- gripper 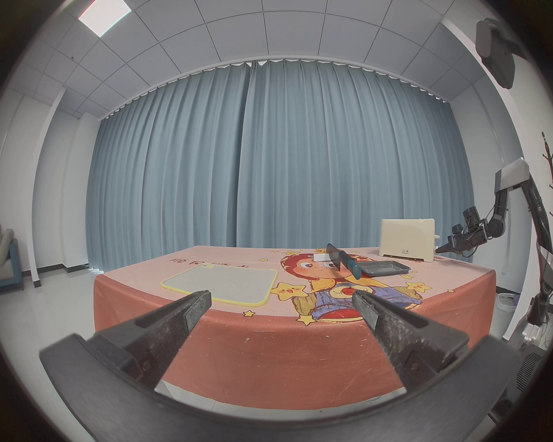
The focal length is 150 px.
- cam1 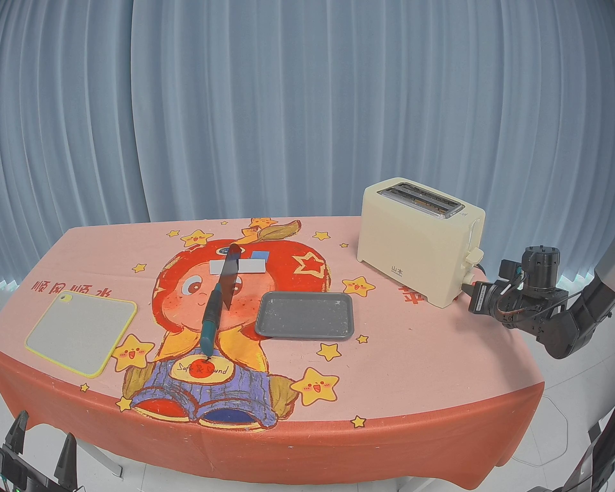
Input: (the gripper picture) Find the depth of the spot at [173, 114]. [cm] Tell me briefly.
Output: Maybe 134.9 centimeters.
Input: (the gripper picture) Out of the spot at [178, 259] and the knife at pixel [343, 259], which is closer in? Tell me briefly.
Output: The knife at pixel [343, 259], I think.
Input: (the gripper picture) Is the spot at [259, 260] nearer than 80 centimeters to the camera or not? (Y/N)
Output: Y
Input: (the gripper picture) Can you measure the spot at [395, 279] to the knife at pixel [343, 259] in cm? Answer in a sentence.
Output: My estimate is 15.3 centimeters.
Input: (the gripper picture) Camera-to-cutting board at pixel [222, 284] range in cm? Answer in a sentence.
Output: It's about 32.0 centimeters away.
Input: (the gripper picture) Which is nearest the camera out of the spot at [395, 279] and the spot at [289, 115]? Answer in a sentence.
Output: I'd say the spot at [395, 279].
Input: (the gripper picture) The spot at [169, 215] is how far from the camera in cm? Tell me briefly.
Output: Close to 135.1 centimeters.
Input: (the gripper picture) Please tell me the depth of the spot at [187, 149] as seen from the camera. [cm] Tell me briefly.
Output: Depth: 134.2 centimeters.
